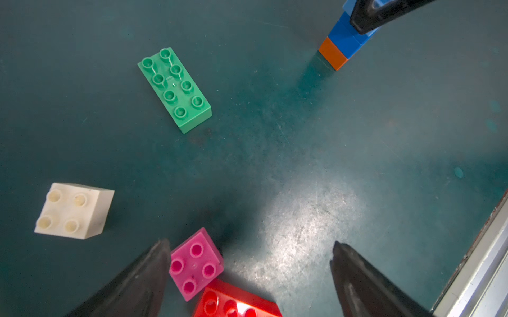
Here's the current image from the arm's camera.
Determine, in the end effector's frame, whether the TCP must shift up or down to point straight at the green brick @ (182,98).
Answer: up
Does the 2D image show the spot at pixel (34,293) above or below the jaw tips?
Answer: below
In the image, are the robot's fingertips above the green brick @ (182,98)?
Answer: no
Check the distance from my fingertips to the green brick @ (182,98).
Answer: 122mm
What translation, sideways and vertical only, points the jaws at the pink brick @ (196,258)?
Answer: left 39mm, down 30mm
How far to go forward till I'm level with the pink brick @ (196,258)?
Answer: 19mm
